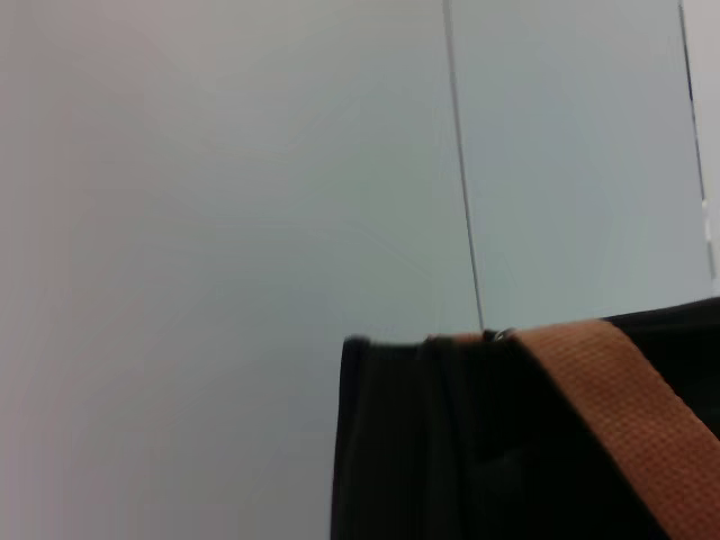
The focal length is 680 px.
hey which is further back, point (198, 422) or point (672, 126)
point (672, 126)
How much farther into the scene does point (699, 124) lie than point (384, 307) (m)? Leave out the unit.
0.293
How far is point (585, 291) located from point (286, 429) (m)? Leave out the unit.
0.333
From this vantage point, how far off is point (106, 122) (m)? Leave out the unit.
0.343
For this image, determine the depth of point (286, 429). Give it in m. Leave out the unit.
0.391
